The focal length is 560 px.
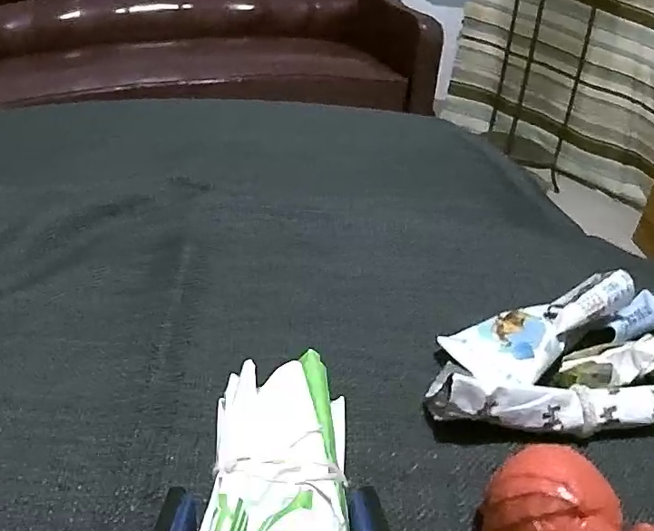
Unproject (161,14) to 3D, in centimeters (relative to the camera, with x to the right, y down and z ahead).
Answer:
(-53.0, -87.4, 170.7)

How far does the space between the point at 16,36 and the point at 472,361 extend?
1900mm

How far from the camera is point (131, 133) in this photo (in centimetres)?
41.3

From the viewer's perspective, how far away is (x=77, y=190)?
30.0 cm

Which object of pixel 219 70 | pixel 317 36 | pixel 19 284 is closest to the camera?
pixel 19 284

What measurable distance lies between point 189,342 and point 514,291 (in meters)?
0.161

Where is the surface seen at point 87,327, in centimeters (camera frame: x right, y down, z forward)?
(-9.6, 2.3, 20.9)

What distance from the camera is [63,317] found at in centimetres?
21.3

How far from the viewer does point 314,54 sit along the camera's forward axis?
69.87 inches

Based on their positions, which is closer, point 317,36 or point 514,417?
point 514,417

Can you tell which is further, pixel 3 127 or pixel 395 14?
pixel 395 14

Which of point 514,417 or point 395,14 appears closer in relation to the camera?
point 514,417

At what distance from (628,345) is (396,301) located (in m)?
0.107

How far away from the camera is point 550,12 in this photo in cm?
177.7

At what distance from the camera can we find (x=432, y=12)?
2.109m

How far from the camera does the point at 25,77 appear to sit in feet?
4.673

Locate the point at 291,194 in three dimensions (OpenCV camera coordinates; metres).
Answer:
(-0.020, -0.041, 0.323)

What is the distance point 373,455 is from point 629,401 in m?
0.110

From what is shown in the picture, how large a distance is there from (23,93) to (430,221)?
1.398 metres

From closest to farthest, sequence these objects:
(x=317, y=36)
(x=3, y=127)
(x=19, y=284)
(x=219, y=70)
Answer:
1. (x=19, y=284)
2. (x=3, y=127)
3. (x=219, y=70)
4. (x=317, y=36)

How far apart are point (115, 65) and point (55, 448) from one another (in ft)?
5.306

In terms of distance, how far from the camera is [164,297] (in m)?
0.231

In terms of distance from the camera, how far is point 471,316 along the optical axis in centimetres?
24.7
